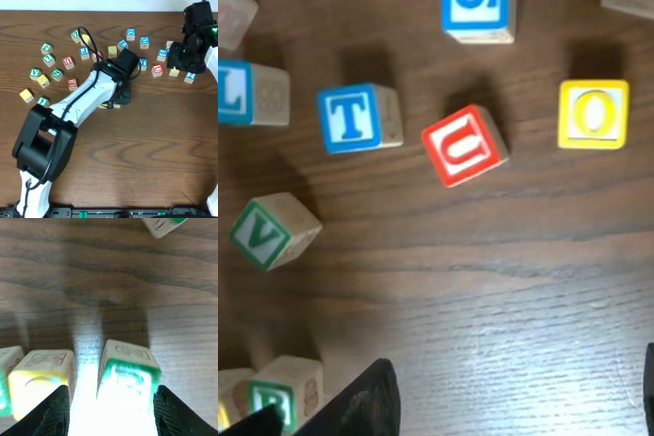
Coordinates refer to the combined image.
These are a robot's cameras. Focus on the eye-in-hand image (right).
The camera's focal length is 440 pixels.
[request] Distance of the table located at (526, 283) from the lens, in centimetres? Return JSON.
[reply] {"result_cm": 24.4}
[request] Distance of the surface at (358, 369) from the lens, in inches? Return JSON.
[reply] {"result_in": 11.3}
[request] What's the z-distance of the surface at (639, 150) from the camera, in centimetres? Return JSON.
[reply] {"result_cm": 21.3}
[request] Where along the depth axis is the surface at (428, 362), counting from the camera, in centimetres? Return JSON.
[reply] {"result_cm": 27.2}
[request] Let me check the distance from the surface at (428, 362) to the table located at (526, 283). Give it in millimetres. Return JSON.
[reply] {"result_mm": 80}
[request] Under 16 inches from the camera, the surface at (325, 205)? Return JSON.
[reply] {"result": true}
